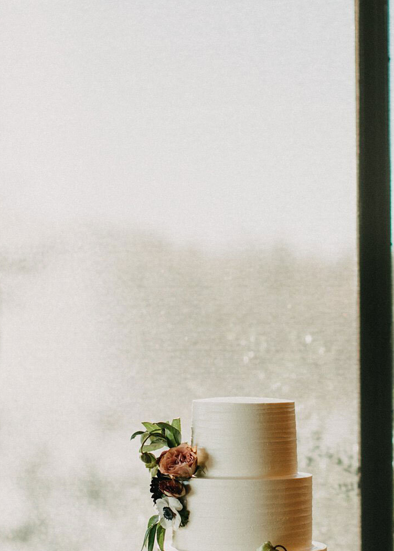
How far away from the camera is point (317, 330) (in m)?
2.36

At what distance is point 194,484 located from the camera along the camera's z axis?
145 centimetres

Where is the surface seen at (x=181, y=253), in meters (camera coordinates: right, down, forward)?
(-0.04, -0.05, 2.47)

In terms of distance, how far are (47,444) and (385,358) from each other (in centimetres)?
86

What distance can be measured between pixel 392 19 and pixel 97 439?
4.02ft

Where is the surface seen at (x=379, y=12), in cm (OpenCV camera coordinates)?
(43, -61, 239)

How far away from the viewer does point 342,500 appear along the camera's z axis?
7.53ft

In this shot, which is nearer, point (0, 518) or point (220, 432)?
point (220, 432)

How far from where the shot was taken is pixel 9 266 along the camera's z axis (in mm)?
2572

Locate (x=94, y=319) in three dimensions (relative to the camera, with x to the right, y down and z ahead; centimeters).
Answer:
(-25, 11, 250)

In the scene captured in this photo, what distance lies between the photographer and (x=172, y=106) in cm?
251

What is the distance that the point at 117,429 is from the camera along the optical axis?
2.46 metres

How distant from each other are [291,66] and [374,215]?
42cm

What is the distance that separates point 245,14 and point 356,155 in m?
0.45

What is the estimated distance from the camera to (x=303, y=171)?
241cm

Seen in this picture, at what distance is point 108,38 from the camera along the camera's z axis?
2.57 m

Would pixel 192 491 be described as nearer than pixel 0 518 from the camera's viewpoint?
Yes

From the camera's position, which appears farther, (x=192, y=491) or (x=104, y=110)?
(x=104, y=110)

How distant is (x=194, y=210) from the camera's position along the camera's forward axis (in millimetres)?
2468

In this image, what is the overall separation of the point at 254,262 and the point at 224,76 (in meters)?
0.46

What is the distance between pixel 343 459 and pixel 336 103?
84 cm
